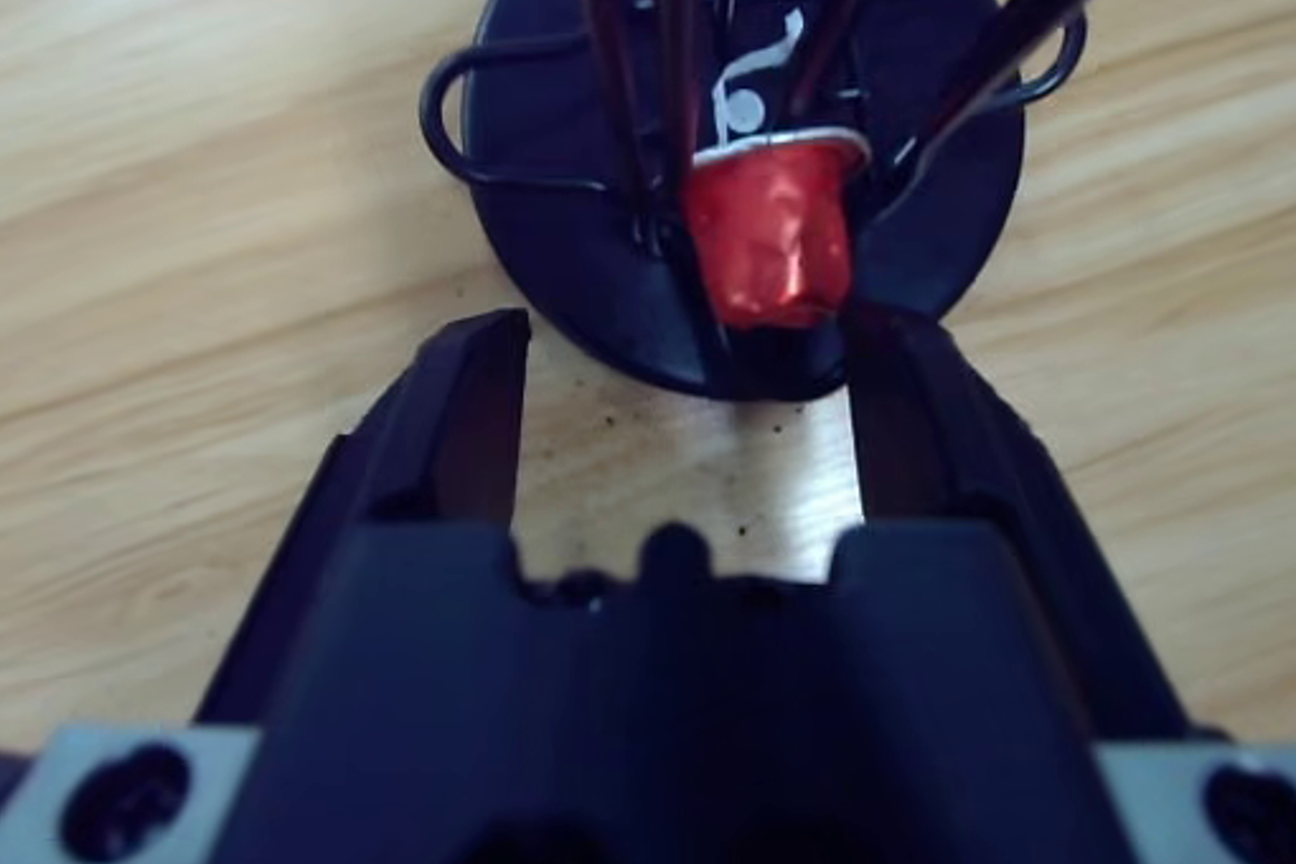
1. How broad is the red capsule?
2.5 cm.
